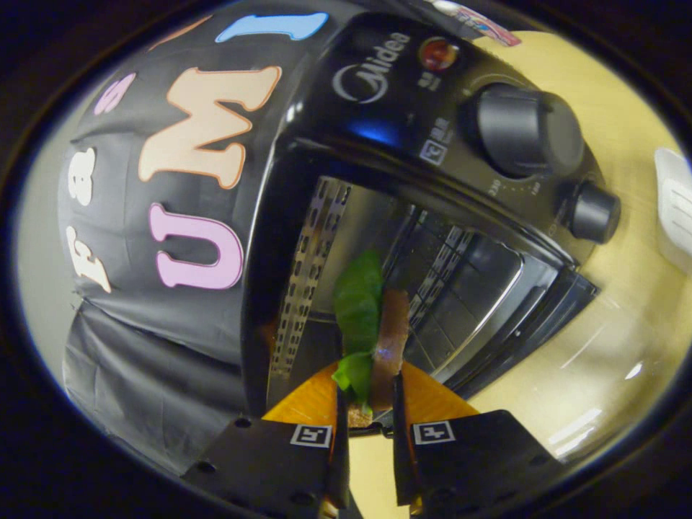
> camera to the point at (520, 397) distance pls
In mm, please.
Somewhere near 118 millimetres.
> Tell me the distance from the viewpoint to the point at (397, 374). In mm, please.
108 millimetres.
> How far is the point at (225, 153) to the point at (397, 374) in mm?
Straight line: 575 millimetres.
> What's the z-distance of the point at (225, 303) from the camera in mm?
Somewhere near 696 millimetres.
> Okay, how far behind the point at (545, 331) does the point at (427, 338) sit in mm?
Just about 95 millimetres.
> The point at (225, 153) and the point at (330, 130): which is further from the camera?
I think the point at (225, 153).
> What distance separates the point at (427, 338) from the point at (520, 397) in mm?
Around 115 millimetres, point to point.
